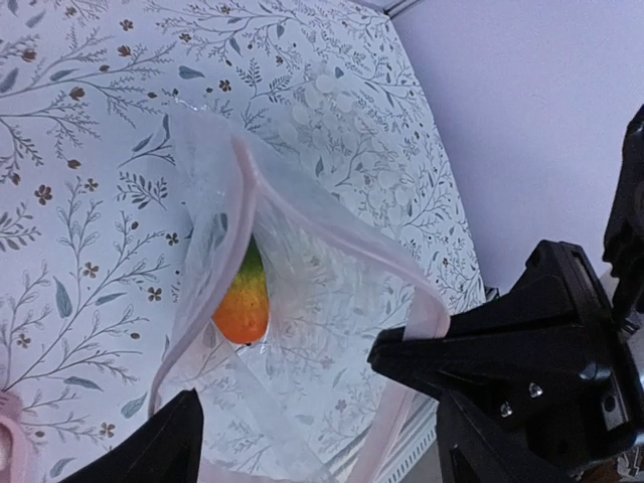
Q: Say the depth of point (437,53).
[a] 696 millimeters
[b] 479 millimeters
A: [a] 696 millimeters
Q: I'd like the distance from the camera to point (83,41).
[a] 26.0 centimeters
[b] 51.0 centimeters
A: [a] 26.0 centimeters
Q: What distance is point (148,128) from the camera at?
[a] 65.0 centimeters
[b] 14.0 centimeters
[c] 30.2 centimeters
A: [c] 30.2 centimeters
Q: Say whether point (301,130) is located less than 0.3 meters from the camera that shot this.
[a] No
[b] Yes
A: [a] No
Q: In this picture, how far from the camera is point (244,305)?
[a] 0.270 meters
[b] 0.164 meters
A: [a] 0.270 meters
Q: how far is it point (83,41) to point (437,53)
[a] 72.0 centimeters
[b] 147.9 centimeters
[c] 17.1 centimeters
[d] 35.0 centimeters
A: [a] 72.0 centimeters
